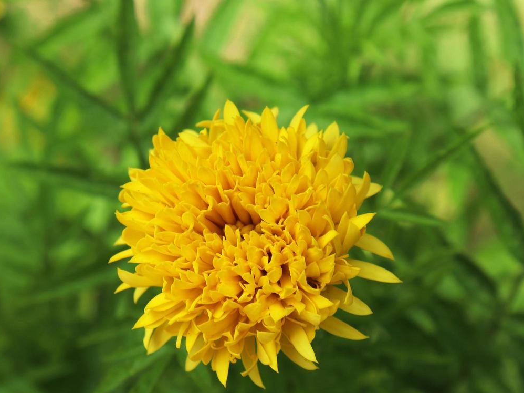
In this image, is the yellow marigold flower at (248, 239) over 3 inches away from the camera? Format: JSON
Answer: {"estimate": true}
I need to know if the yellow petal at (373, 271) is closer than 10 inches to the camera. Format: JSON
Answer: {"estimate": true}
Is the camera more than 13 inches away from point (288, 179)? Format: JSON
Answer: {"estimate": false}
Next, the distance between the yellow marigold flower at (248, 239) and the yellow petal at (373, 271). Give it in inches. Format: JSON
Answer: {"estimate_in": 1.1}
